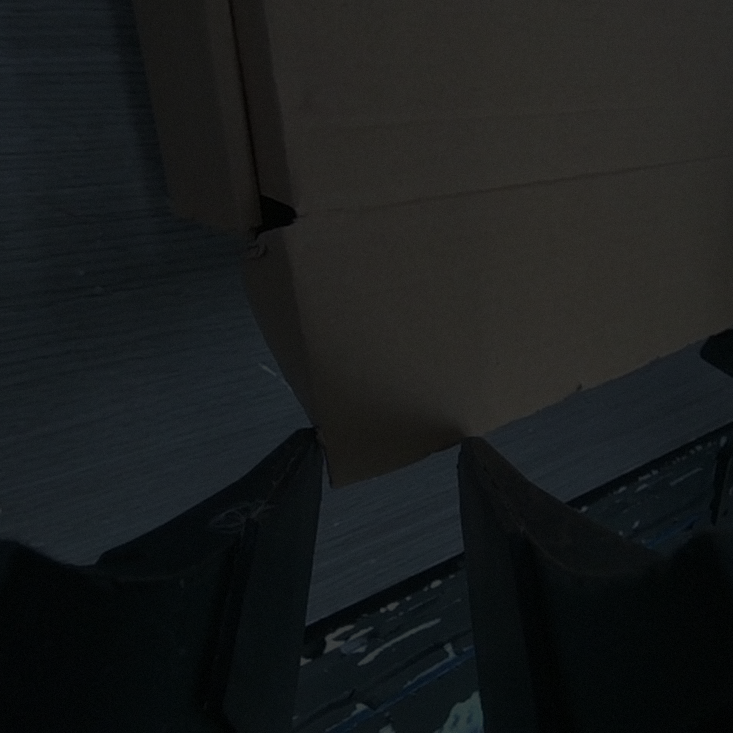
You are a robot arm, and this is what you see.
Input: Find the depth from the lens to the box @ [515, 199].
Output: 0.145 m
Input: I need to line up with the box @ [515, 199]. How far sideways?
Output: Right 0.032 m
